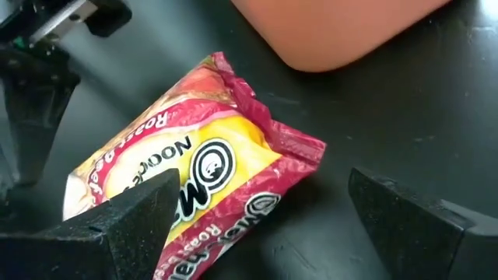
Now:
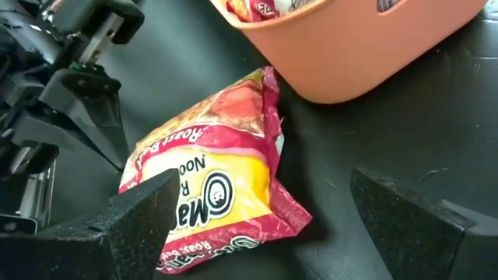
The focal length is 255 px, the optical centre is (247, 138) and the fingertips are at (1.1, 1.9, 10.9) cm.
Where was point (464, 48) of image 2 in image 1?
[458, 19]
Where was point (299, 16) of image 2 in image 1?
out of view
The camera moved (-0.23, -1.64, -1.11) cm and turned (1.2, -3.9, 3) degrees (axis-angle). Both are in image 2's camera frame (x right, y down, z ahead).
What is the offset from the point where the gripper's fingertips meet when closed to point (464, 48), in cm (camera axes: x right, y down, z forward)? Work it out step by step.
Match in image 1: (458, 19)
Lens distortion: small
Corrected for the turn = (458, 19) rotated by (-1.2, 3.9, -3) degrees = (480, 7)
Parallax in y = 7 − 48 = -41 px
Pixels from centre = 7 − 138 = -131 px
Depth = (focal length × move down − pixels from centre × move ahead) ÷ parallax = (255 × (-1.64) − (-131) × (-1.11)) ÷ (-41) = (-418.2 − 145.41) ÷ (-41) = -563.61 ÷ (-41) = 13.7 cm
Right of the camera ≈ 11.8 cm
Down from the camera ≈ -4.9 cm
Offset = (right, down, depth) − fingertips = (11.8, -4.9, 13.7) − (1.1, 1.9, 10.9) = (10.7, -6.8, 2.8) cm
Would the fingertips close on that exact spot? no
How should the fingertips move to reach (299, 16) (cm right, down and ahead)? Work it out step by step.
Match in image 1: out of view, so can't triangulate
Depth by eye ≈ 9.8 cm
Right of the camera = (x − centre x) × depth ÷ focal length = (299 − 247) × 9.8 ÷ 255 = 2.0 cm
Down from the camera = (y − centre y) × depth ÷ focal length = (16 − 138) × 9.8 ÷ 255 = -4.7 cm
Offset = (right, down, depth) − fingertips = (2.0, -4.7, 9.8) − (1.1, 1.9, 10.9) = (0.9, -6.6, -1.1) cm
Would the fingertips close on that exact spot? no
